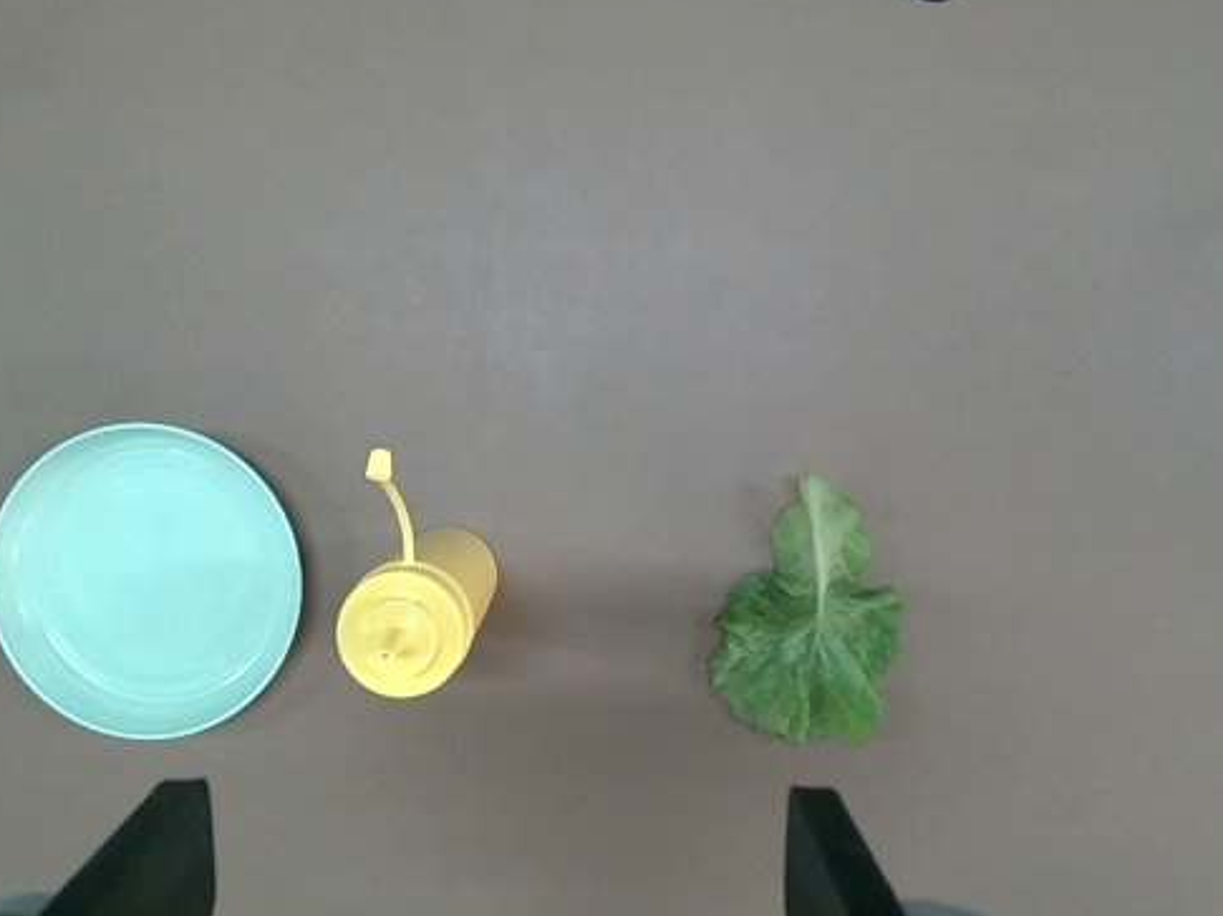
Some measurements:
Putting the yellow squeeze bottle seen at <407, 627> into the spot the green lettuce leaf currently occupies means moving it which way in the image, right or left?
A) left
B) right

B

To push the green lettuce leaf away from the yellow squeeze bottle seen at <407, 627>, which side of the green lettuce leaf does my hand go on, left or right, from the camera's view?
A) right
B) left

B

